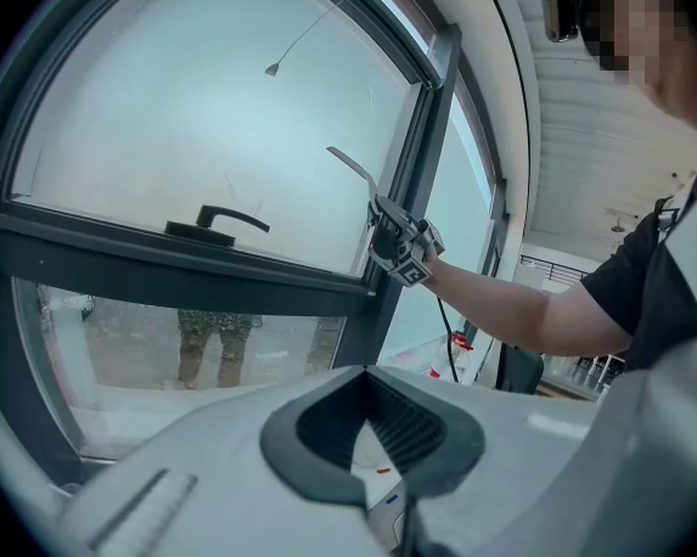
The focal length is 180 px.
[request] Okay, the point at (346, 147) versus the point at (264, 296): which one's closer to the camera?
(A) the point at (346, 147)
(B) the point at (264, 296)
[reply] B
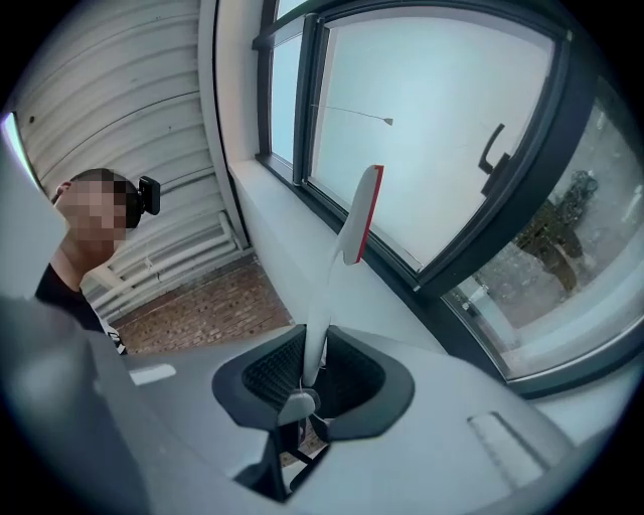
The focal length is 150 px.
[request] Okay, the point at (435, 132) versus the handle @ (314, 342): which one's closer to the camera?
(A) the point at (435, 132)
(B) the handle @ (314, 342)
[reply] B
